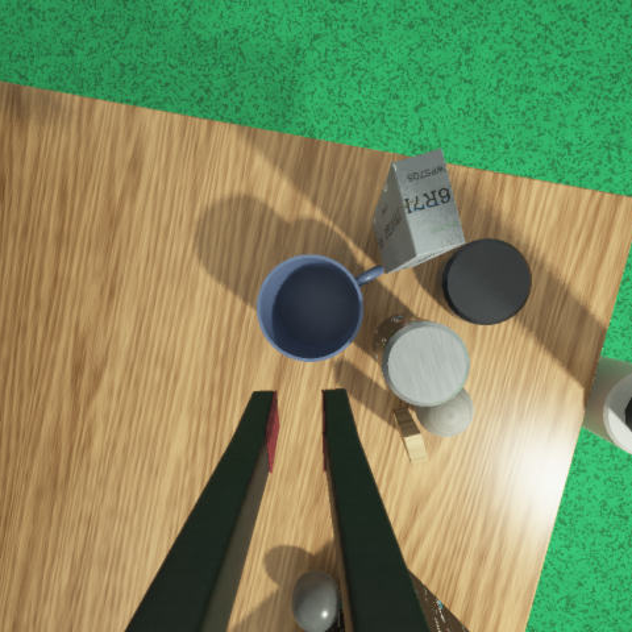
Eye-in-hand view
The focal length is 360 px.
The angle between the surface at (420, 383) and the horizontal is 0 deg.
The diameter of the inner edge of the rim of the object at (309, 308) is 87 mm.
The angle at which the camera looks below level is 84 deg.
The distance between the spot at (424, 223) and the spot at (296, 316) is 210 mm.
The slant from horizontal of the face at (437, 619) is 90 deg.
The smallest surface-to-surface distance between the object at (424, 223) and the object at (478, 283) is 25 mm.
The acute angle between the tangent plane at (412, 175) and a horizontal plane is 0 deg.
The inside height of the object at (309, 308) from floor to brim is 87 mm.
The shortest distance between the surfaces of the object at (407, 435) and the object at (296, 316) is 94 mm.
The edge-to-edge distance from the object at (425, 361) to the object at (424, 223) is 45 mm.
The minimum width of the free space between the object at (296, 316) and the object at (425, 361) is 22 mm.
